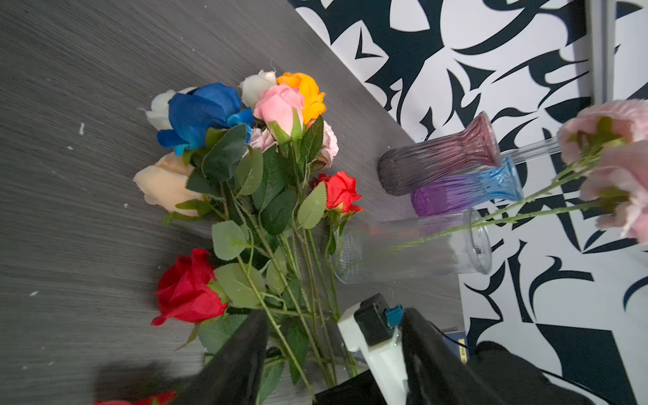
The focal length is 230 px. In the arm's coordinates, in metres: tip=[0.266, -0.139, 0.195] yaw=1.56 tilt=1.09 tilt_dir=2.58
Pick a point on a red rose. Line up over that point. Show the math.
Red rose: at (187, 301)
Going straight down, the gripper lands at: (208, 310)
Offset right in the image ≈ -0.017 m
Offset up in the image ≈ 0.007 m
Image right, in the arm's axes = (cos(yaw), sin(yaw)) = (cos(1.56), sin(1.56)) = (0.011, 1.000)
Image up, in the arm's axes = (-sin(yaw), cos(yaw)) = (-1.000, 0.011)
Move = offset right · image right + offset up · image up = -0.017 · (0.011, 1.000) + 0.007 · (-1.000, 0.011) = (-0.007, -0.017) m
Goal = tip + move = (0.266, -0.139) + (-0.007, -0.017) = (0.259, -0.156) m
Length of the move = √((-0.007)² + (-0.017)²) = 0.018 m
Lined up to begin with (within 0.02 m)? 0.018 < 0.02, so yes
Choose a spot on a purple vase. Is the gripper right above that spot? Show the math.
Purple vase: at (412, 165)
Going straight down, the gripper lands at: (208, 310)
Offset right in the image ≈ 0.332 m
Offset up in the image ≈ 0.238 m
Image right, in the arm's axes = (cos(yaw), sin(yaw)) = (cos(1.56), sin(1.56)) = (0.011, 1.000)
Image up, in the arm's axes = (-sin(yaw), cos(yaw)) = (-1.000, 0.011)
Move = offset right · image right + offset up · image up = 0.332 · (0.011, 1.000) + 0.238 · (-1.000, 0.011) = (-0.234, 0.335) m
Goal = tip + move = (0.266, -0.139) + (-0.234, 0.335) = (0.032, 0.196) m
Length of the move = √((-0.234)² + 0.335²) = 0.409 m
Lined up (within 0.02 m)? 0.409 ≥ 0.02, so no
